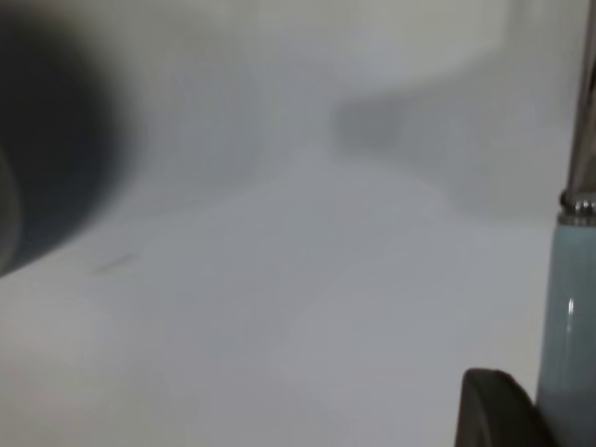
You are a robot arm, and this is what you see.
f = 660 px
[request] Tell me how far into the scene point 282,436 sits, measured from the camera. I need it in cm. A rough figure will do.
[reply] Approx. 32 centimetres.
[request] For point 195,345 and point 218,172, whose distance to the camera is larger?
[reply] Point 195,345.
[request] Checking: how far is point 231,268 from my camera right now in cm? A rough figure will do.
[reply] Approx. 28 centimetres.
